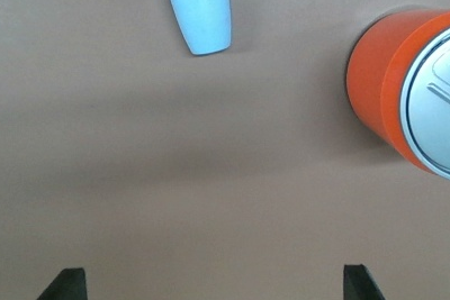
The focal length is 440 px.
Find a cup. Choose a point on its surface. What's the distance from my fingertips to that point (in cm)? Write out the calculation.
Where the fingertips would meet: at (216, 272), depth ≈ 16.4 cm
Cup: at (198, 8), depth ≈ 53.8 cm
Forward = object depth − fingertip depth = 53.8 − 16.4 = 37.4 cm
Right of the fingertips ≈ -4.6 cm
Down from the fingertips ≈ -19.1 cm
Straight-line distance = √(forward² + right² + down²) = √(37.4² + (-4.6)² + (-19.1)²) = 42.2 cm
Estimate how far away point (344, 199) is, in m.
0.65
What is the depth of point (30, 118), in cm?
62.7
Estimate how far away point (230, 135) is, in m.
0.63
